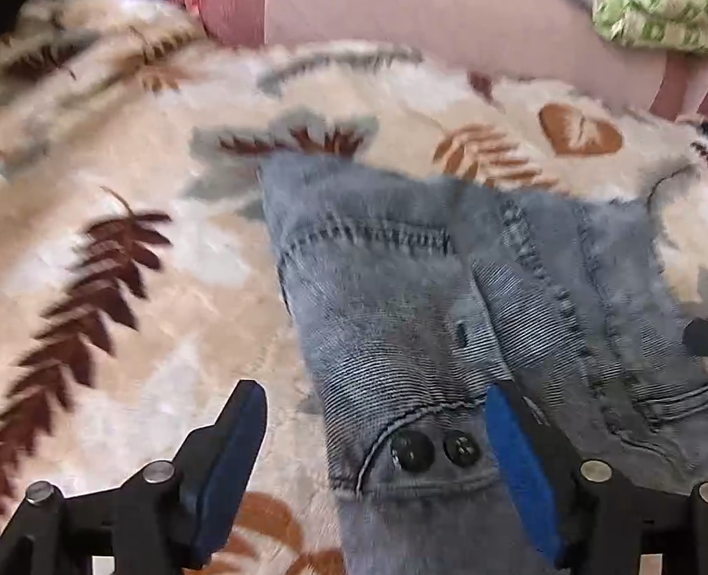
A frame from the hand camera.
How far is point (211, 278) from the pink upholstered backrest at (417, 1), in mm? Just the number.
444
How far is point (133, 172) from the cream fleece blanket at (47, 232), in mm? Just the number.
76
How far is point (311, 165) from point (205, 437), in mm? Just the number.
162
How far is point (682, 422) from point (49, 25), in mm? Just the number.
712
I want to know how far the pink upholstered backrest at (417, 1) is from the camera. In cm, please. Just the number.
45
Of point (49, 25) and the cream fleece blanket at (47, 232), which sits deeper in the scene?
point (49, 25)
